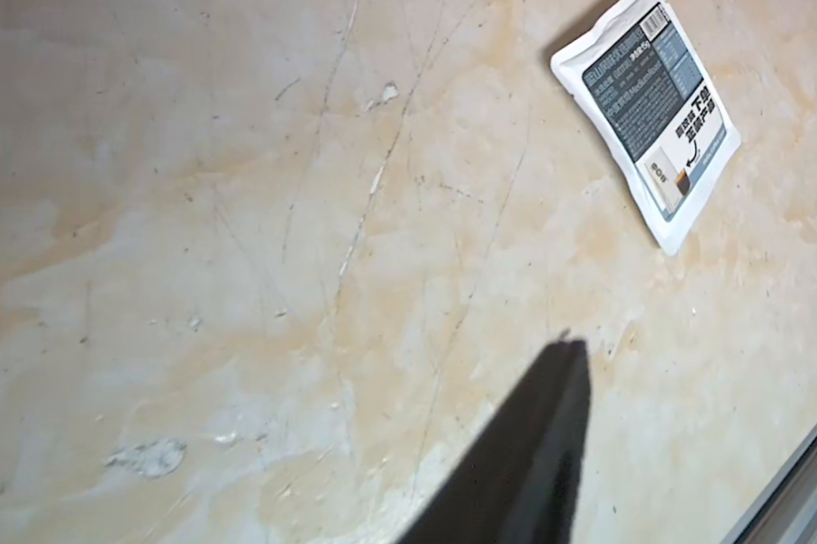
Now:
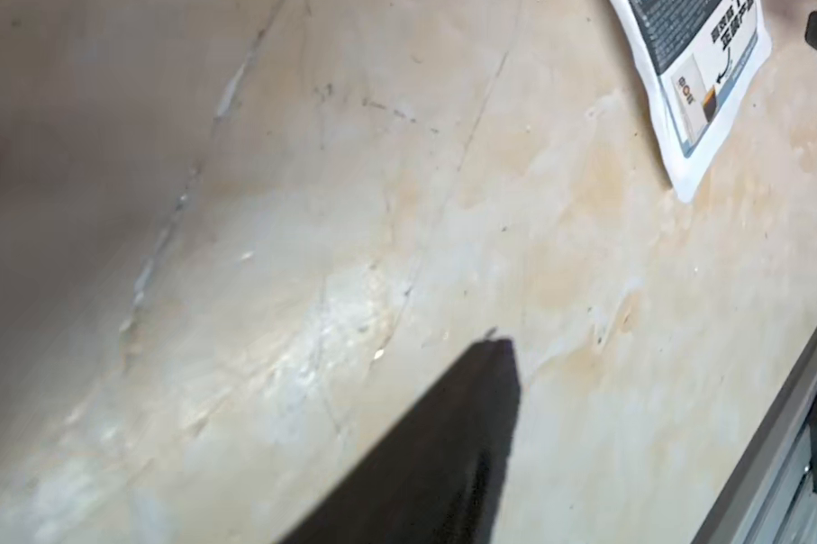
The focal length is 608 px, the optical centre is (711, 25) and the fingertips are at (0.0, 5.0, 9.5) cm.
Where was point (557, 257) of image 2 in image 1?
[569, 287]
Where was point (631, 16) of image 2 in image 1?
[606, 124]
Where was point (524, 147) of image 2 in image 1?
[539, 212]
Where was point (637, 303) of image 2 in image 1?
[640, 330]
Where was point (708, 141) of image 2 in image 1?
[686, 210]
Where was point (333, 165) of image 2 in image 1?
[426, 219]
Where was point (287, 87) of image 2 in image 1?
[402, 178]
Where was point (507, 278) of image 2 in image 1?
[535, 296]
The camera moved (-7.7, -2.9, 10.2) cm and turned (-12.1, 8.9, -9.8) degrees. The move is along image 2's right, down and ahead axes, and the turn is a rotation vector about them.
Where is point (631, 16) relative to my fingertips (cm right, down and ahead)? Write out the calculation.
In image 1: (606, 124)
Lens distortion: small
Corrected for the turn = (606, 124) rotated by (12.1, -8.9, 9.8) degrees = (502, -32)
Parallax in x = 502 - 631 = -129 px
Pixels from centre = 502 - 711 = -209 px
Depth = (focal length * move right - pixels from centre * move ahead) / parallax = (608 * (-7.7) - (-209) * 10.2) / (-129) = (-4681.6 - (-2131.8)) / (-129) = -2549.8 / (-129) = 19.8 cm
Right of the camera = (x - centre x) * depth / focal length = (631 - 711) * 19.8 / 608 = -2.6 cm
Down from the camera = (y - centre y) * depth / focal length = (16 - 25) * 19.8 / 608 = -0.3 cm
Offset = (right, down, depth) - fingertips = (-2.6, -0.3, 19.8) - (0.0, 5.0, 9.5) = (-2.6, -5.3, 10.3) cm
Between the fingers? no
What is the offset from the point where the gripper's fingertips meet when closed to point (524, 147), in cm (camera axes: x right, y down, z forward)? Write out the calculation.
In image 1: (539, 212)
Lens distortion: small
Corrected for the turn = (539, 212) rotated by (12.1, -8.9, 9.8) degrees = (420, 45)
Parallax in x = 420 - 524 = -104 px
Pixels from centre = 420 - 711 = -291 px
Depth = (focal length * move right - pixels from centre * move ahead) / parallax = (608 * (-7.7) - (-291) * 10.2) / (-104) = (-4681.6 - (-2968.2)) / (-104) = -1713.4 / (-104) = 16.5 cm
Right of the camera ~ -5.0 cm
Down from the camera ~ 3.1 cm
Offset = (right, down, depth) - fingertips = (-5.0, 3.1, 16.5) - (0.0, 5.0, 9.5) = (-5.0, -1.9, 7.0) cm
Between the fingers? no
